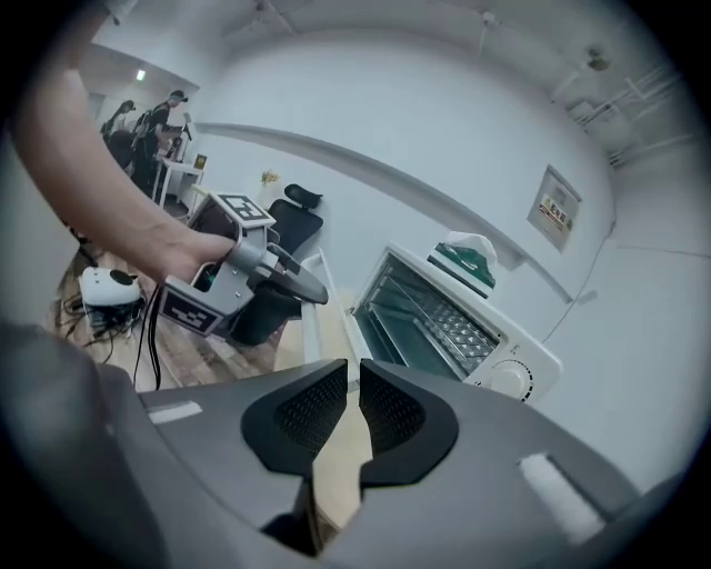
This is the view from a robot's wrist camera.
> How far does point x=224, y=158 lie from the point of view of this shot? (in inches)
58.6 in
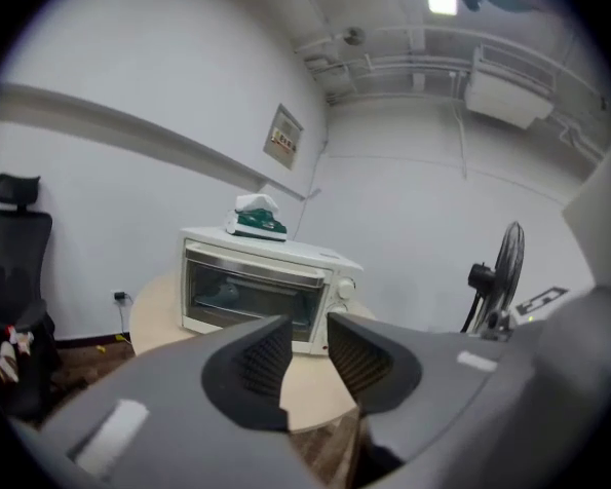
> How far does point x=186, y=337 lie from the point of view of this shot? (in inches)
11.6 in
